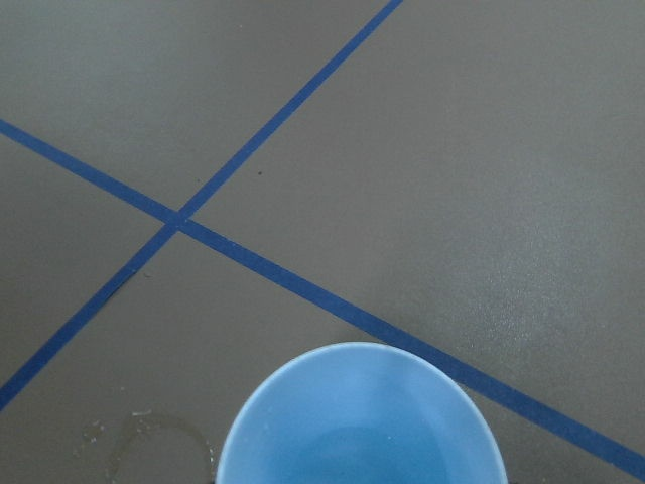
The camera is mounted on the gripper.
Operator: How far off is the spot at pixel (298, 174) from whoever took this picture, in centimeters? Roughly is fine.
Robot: 30 centimeters.
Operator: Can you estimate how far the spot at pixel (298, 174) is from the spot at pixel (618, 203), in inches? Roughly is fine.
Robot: 8 inches.
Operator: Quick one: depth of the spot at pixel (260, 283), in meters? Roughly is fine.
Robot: 0.25 meters.
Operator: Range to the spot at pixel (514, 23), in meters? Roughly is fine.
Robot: 0.38 meters.
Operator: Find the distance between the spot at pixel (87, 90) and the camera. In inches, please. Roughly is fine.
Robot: 14 inches.
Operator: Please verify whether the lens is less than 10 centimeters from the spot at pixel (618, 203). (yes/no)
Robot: No.
